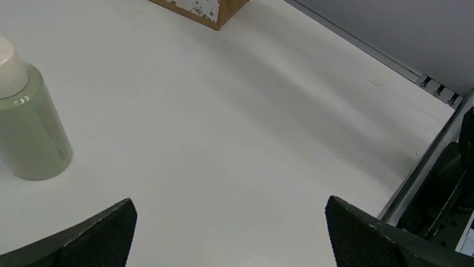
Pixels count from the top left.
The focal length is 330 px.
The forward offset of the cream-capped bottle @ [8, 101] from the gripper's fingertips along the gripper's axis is 0.14 m.
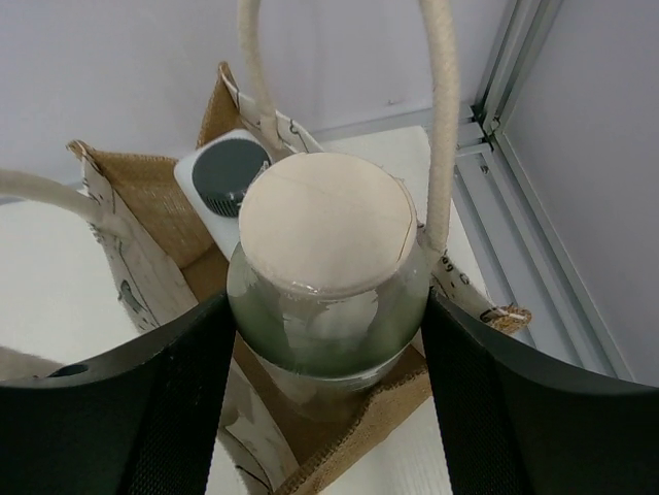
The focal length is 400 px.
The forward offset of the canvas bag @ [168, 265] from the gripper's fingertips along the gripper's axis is 0.09 m.
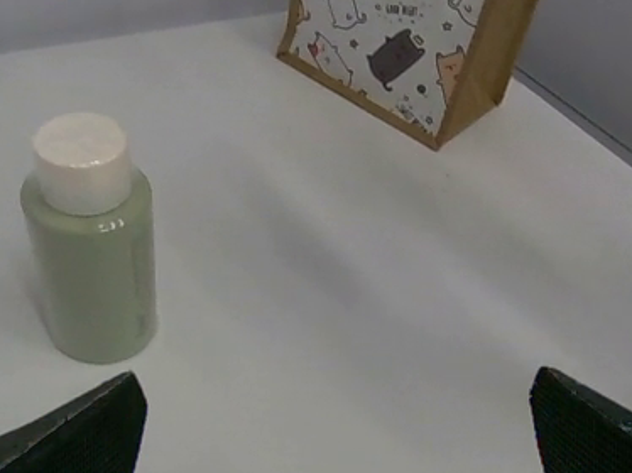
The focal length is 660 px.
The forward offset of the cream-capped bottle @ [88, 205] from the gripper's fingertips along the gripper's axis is 0.17 m.
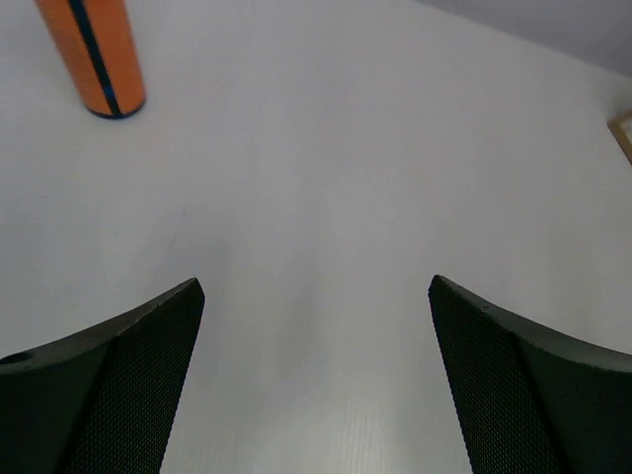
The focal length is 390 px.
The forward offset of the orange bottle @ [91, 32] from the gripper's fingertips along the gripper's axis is 0.20 m.
